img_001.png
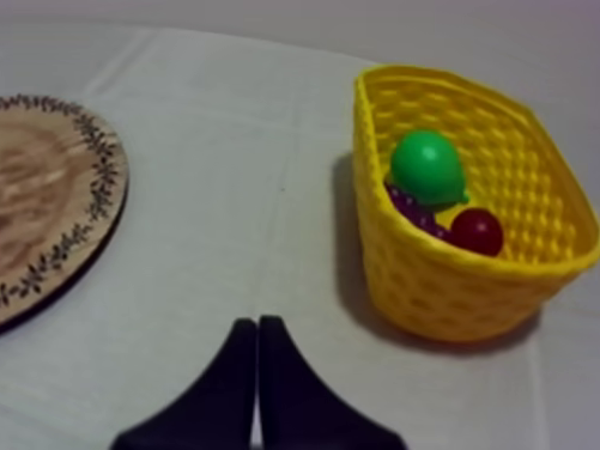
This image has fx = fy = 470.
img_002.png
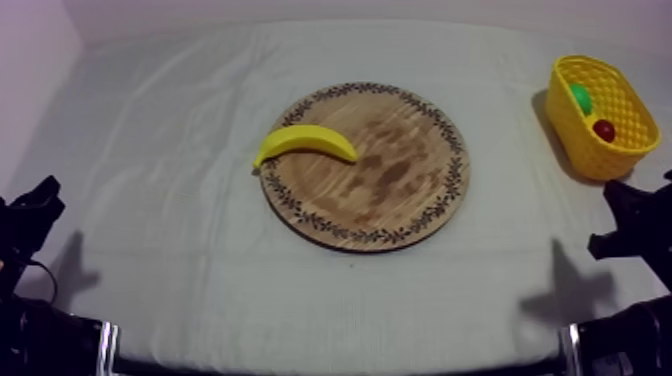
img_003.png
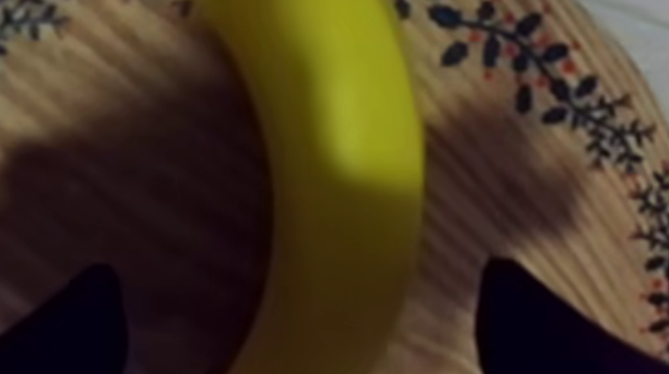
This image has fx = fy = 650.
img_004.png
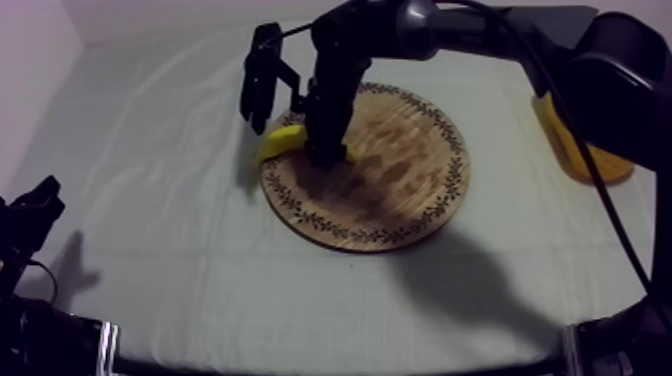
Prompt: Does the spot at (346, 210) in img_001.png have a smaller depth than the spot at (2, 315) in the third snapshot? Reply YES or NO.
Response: NO

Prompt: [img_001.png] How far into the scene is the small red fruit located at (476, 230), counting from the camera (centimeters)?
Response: 33.4

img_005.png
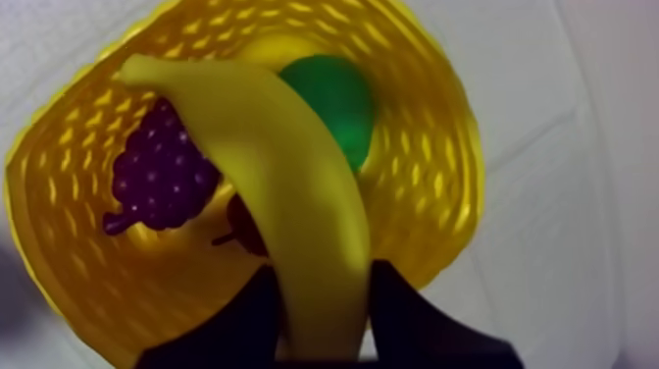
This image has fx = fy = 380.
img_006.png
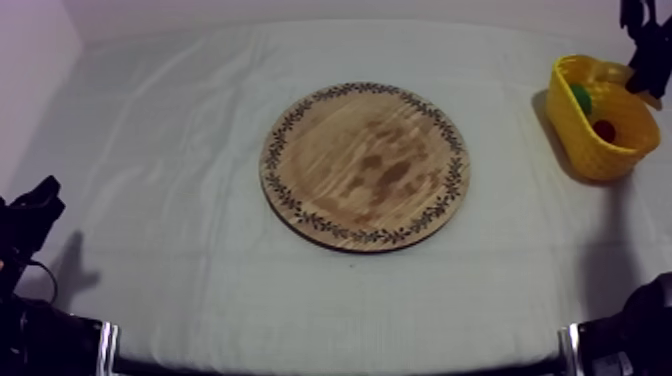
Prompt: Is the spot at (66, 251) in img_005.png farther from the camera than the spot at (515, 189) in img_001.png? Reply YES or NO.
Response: NO

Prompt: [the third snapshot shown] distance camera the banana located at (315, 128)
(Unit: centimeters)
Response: 11.7

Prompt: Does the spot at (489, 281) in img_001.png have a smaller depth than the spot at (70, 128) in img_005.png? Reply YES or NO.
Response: NO

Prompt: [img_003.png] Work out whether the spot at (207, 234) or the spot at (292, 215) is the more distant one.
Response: spot at (207, 234)

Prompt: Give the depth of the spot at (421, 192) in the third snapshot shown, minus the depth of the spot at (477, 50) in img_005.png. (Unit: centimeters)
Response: -14.0

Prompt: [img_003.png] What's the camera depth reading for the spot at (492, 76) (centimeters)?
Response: 15.3

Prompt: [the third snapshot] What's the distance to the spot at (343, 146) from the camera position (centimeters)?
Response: 11.7

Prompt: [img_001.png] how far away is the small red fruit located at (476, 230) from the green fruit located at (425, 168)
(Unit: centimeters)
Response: 7.1

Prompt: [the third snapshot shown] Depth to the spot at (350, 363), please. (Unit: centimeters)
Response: 13.6

